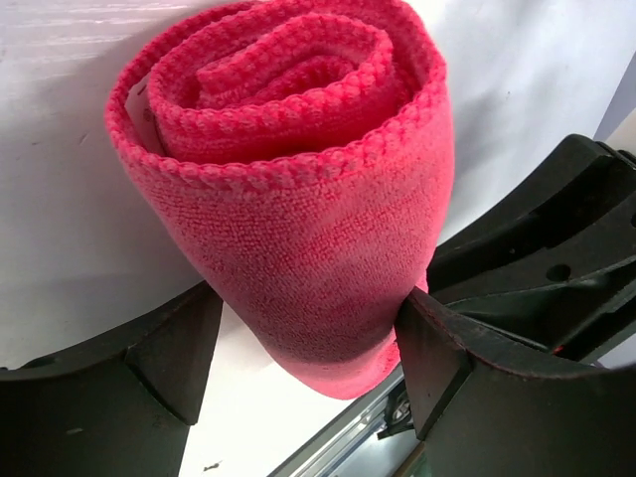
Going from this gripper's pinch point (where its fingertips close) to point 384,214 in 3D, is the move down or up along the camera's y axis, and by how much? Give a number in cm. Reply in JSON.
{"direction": "up", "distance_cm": 2.3}

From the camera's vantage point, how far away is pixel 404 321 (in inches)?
5.34

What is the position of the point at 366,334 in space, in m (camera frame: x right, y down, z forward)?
(0.014, 0.029, 0.123)

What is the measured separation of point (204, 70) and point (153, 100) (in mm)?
14

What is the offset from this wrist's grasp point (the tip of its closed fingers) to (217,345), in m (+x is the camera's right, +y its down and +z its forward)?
(-0.040, 0.029, 0.022)

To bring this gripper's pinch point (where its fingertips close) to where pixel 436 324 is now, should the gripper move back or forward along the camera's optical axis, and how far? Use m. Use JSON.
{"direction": "back", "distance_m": 0.049}

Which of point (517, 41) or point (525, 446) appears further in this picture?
point (517, 41)

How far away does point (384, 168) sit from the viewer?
0.074 meters

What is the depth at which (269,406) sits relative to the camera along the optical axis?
0.235 m

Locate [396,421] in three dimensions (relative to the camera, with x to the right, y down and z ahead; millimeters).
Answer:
(83, 197, 429)

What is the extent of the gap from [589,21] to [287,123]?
316 millimetres

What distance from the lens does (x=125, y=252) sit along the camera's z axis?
4.67 inches

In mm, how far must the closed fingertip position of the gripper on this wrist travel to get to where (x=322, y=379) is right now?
35

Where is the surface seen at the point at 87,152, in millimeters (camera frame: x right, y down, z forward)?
(-59, -23, 98)

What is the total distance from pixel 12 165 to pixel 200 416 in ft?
0.479

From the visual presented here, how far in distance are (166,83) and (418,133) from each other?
54mm

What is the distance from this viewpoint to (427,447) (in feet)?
0.366

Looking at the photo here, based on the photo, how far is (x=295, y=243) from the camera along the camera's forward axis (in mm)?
81

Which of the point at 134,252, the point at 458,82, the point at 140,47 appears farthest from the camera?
the point at 458,82

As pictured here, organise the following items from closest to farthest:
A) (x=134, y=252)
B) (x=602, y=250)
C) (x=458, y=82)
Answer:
1. (x=134, y=252)
2. (x=602, y=250)
3. (x=458, y=82)

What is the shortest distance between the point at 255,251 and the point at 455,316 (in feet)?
0.184

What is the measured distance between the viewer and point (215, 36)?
8.7 centimetres

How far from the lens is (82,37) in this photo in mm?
86

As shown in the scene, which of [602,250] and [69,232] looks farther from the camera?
[602,250]

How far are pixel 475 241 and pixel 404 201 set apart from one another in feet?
0.353

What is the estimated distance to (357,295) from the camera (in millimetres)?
103

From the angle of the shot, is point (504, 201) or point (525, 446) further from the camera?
point (504, 201)
